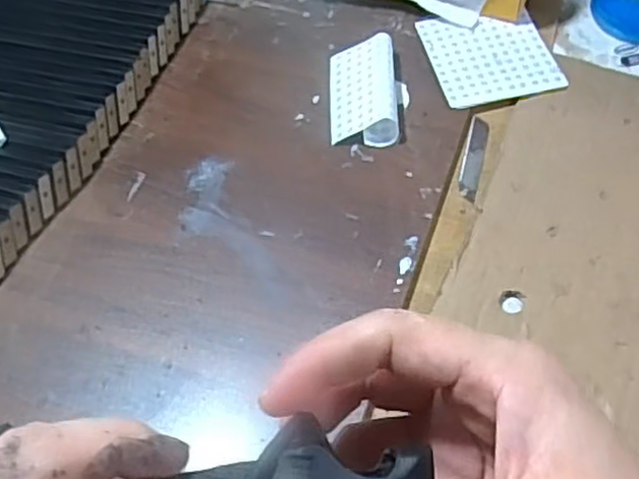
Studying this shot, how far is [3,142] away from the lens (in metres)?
0.645

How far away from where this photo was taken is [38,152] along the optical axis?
636 mm

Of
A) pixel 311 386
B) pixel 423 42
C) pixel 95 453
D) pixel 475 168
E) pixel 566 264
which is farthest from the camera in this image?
pixel 423 42

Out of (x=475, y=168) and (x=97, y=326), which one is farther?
(x=475, y=168)

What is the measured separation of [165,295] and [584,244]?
361mm

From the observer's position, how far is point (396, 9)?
2.470ft

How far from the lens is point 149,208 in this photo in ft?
2.091

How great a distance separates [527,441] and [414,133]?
1.663 ft

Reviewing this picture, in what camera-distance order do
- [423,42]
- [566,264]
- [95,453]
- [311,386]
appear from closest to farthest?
[95,453]
[311,386]
[566,264]
[423,42]

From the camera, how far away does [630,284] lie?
569 mm

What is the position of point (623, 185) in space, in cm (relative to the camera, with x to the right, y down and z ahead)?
(27.6, -4.9, 62.3)

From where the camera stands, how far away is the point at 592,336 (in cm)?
54.3

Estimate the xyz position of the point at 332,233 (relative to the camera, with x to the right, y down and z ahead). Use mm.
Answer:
(11, -5, 607)

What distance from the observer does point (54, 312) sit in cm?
59.1

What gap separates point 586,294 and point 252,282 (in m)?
0.277

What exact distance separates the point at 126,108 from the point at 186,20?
134mm

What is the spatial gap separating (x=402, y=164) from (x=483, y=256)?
11.7 cm

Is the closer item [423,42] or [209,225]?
[209,225]

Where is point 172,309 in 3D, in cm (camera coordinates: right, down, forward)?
(-12.2, 5.9, 58.6)

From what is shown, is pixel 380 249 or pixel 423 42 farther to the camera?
pixel 423 42

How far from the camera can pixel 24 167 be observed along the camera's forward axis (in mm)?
629

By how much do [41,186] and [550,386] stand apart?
53.8 centimetres

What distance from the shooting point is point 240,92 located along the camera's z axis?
2.327ft
